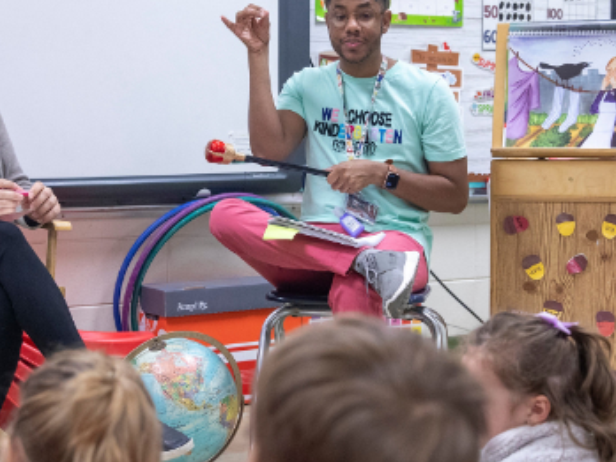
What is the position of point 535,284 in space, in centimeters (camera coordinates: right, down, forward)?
(65, 15, 308)

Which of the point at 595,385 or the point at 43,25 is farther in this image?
the point at 43,25

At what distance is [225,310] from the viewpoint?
11.2ft

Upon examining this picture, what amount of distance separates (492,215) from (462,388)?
2305 millimetres

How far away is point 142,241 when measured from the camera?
3326 millimetres

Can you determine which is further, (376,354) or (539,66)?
(539,66)

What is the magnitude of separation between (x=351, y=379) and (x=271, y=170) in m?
2.77

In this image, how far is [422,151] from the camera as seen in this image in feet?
9.04

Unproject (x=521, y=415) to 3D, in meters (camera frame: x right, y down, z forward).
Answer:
(0.29, 0.25, 1.48)

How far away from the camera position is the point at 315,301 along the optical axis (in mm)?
2482

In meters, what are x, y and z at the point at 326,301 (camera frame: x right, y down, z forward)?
(0.04, 0.16, 2.48)

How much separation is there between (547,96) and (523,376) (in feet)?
5.88

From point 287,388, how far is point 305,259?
159 centimetres

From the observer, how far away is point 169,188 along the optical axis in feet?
11.3

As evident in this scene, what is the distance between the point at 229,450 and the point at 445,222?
1.42 meters

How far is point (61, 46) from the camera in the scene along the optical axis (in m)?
3.28

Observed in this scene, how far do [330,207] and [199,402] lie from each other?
0.58m

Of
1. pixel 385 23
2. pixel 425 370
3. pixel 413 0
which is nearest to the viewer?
pixel 425 370

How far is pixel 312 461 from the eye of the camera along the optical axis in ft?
2.70

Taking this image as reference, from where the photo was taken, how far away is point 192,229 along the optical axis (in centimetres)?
357

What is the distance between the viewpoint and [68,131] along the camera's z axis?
3.30 metres

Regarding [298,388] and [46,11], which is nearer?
[298,388]

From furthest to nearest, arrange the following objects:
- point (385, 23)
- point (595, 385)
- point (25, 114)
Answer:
point (25, 114), point (385, 23), point (595, 385)
